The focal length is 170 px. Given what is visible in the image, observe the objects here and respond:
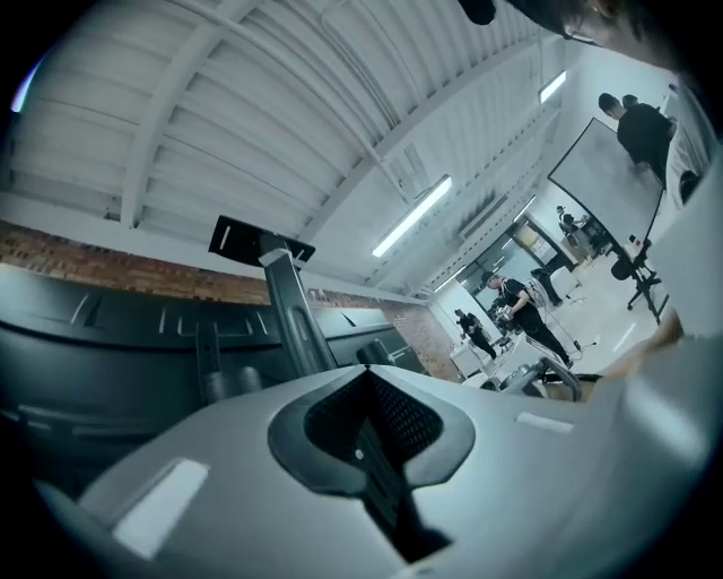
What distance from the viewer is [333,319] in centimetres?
51.1

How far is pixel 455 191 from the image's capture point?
7.717ft

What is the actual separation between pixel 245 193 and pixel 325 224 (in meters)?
0.728

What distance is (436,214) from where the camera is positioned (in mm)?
2648

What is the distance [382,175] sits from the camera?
5.102ft

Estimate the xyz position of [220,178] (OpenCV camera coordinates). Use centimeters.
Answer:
(-102.9, -78.1, 86.9)

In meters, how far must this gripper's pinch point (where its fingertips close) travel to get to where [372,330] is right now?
0.499

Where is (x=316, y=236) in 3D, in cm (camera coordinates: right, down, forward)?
(-46.3, -48.5, 155.8)

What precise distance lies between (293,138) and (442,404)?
1.537 metres

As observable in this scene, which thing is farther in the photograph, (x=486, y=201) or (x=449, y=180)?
(x=486, y=201)

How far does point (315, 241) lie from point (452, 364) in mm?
3657

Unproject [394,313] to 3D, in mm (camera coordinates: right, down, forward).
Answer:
(524, 466, 2973)

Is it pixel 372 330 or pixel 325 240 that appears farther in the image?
pixel 325 240

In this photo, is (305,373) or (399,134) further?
(399,134)

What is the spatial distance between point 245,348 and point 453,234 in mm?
3994

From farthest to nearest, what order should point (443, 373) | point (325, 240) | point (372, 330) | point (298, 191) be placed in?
point (443, 373) > point (325, 240) > point (298, 191) > point (372, 330)

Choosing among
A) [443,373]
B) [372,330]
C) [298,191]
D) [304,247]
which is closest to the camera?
[304,247]

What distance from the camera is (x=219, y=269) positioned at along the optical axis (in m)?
1.015

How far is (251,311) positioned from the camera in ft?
1.087

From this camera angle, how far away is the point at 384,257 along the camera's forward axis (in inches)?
112.29

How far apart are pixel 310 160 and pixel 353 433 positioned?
5.216 feet

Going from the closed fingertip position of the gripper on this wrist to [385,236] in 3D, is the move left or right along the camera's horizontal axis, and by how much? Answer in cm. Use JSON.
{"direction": "right", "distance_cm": 21.0}

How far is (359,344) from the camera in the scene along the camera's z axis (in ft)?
1.589

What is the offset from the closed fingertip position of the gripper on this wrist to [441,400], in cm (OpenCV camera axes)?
(2.5, -0.4, -4.7)

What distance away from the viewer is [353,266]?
2.540 metres

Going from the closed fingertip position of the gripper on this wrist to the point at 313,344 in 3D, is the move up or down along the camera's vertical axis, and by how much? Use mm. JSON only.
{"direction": "down", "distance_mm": 31}

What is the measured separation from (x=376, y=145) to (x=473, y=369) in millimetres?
4312
